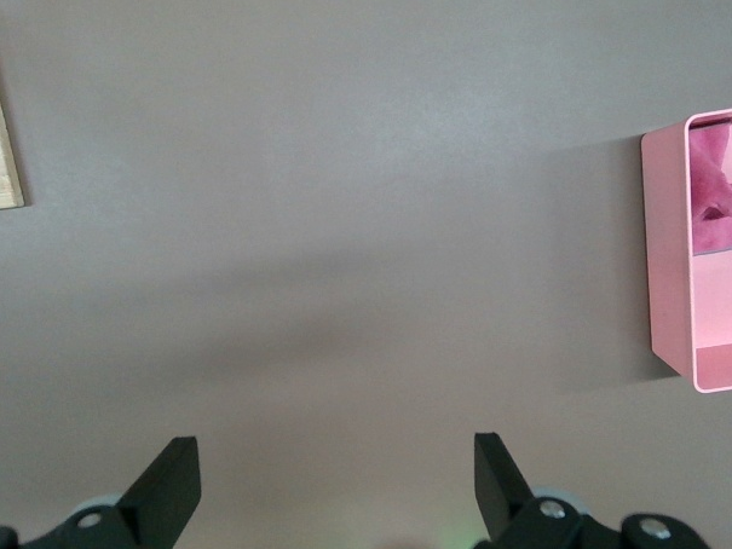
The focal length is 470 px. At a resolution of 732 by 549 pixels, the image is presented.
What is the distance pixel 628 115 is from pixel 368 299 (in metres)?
0.406

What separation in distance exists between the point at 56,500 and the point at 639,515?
0.837m

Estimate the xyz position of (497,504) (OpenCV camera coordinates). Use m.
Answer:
(0.035, 0.061, 0.122)

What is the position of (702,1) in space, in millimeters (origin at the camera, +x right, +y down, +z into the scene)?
(406, -329, 555)

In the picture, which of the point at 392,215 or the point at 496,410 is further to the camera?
the point at 496,410

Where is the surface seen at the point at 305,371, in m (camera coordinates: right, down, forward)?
(-0.084, 0.135, 0.651)

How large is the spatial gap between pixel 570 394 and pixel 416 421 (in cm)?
21.8

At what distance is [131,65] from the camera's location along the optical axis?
0.581 metres

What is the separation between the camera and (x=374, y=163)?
598 mm

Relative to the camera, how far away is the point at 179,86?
584 mm

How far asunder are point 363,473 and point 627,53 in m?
0.658

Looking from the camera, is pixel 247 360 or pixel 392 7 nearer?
pixel 392 7

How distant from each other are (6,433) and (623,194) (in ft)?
3.013

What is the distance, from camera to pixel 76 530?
0.101 meters

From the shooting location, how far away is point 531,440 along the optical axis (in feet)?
2.180

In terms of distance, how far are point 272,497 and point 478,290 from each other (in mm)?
425

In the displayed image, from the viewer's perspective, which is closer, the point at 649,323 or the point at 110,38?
the point at 110,38

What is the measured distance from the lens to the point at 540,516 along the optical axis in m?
0.102

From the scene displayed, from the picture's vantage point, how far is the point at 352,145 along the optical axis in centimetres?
59.4

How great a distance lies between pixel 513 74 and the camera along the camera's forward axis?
575 mm

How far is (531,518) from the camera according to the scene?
10.2cm
